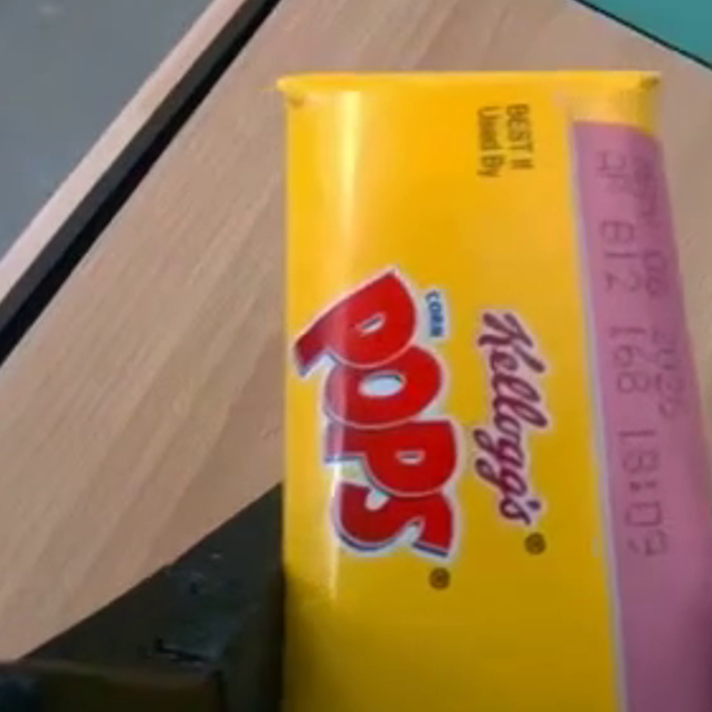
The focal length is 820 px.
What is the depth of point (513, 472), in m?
0.07
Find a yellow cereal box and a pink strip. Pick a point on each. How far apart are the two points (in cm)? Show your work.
Yellow cereal box: pixel (510, 652), depth ~ 7.0 cm
Pink strip: pixel (657, 459), depth ~ 7.5 cm
Offset across the image ~ 2.1 cm
Depth offset = 7.5 - 7.0 = 0.5 cm
Distance = sqrt(offset across the image**2 + depth offset**2) = sqrt(2.1**2 + 0.5**2) = 2.2 cm
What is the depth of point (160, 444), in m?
0.21
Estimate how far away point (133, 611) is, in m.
0.07
